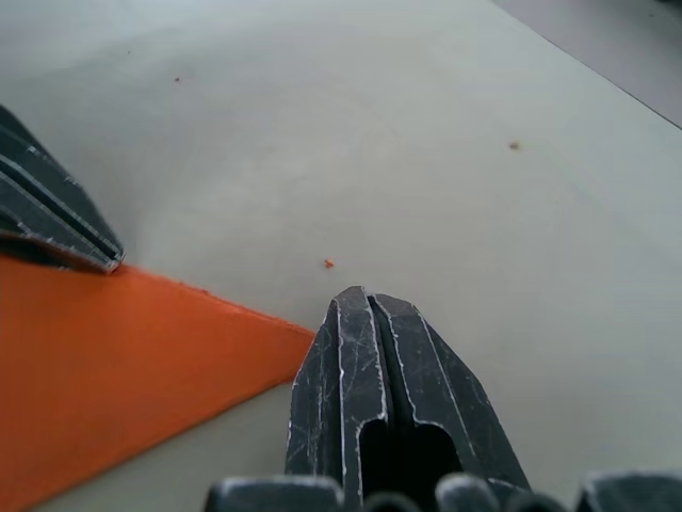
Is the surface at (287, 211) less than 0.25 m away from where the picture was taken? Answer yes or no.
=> Yes.
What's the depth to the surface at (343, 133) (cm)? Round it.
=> 14
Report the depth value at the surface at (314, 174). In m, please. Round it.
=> 0.13
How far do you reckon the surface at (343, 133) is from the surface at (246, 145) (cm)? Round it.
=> 3
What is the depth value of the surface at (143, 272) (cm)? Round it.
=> 11
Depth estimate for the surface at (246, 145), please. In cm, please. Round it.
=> 13
